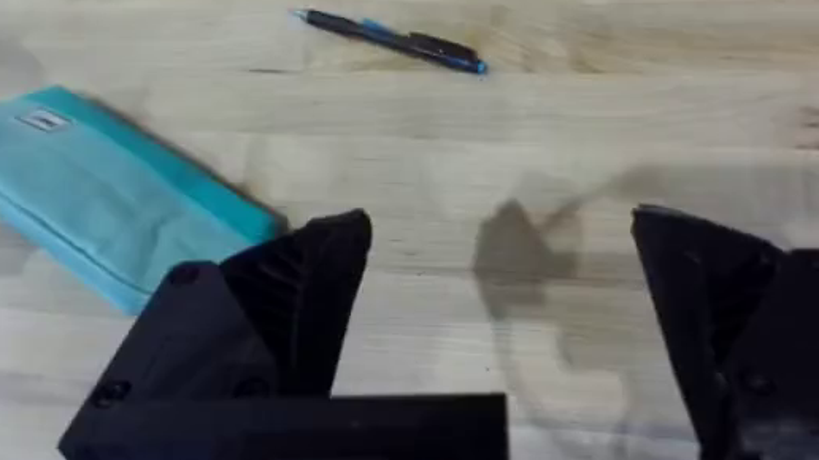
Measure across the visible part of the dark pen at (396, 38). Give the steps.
Actual span ≈ 13.8 cm
Edges: (301, 9), (487, 66)
Span in pixels = √((487 - 301)² + (66 - 9)²) = 195 px
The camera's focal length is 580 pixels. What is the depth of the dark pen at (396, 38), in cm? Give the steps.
Depth = focal length × actual span / span in pixels = 580 × 13.8 / 195 = 41.0 cm
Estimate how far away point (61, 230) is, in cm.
32.3
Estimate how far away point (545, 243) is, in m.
0.37
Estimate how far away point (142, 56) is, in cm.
42.8
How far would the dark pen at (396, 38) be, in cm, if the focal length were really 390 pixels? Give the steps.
Depth = focal length × actual span / span in pixels = 390 × 13.8 / 195 = 27.6 cm
